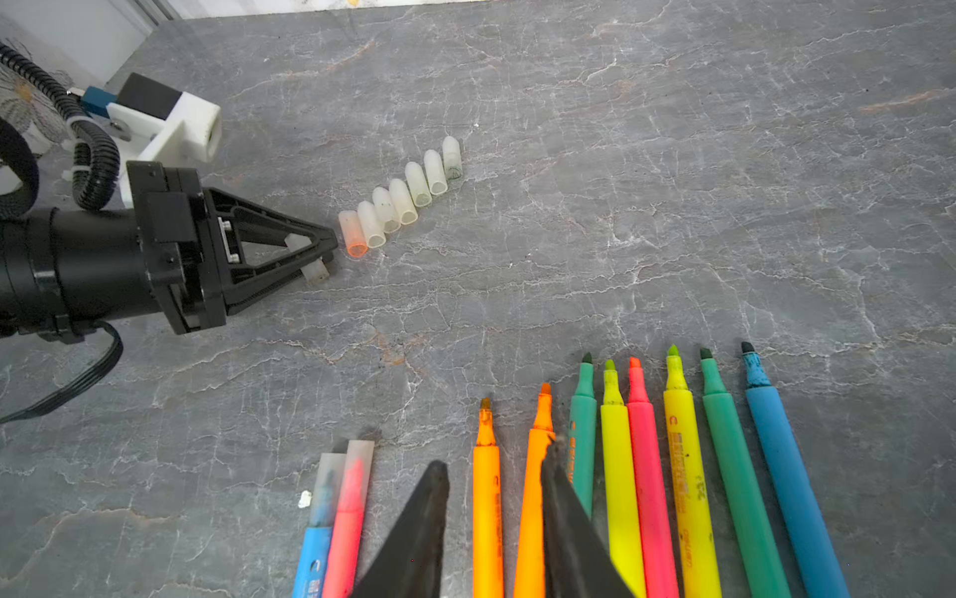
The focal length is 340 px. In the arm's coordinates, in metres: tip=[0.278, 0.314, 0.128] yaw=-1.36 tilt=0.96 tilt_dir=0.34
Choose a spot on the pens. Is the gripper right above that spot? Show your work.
Pens: at (646, 466)
Spot straight below the gripper: (523, 477)
Error right in the image ≈ 0.065 m
Error up in the image ≈ 0.004 m
Image right, in the arm's axes = (cos(yaw), sin(yaw)) = (cos(-1.36), sin(-1.36)) = (0.209, -0.978)
Image up, in the arm's axes = (-sin(yaw), cos(yaw)) = (0.978, 0.209)
Move = error right × image right + error up × image up = 0.065 × (0.209, -0.978) + 0.004 × (0.978, 0.209) = (0.017, -0.063) m
New position = tip + move = (0.278, 0.314) + (0.017, -0.063) = (0.295, 0.251) m
Distance to move = √(0.017² + (-0.063)²) = 0.065 m
Lined up (within 0.02 m)? 0.065 ≥ 0.02, so no
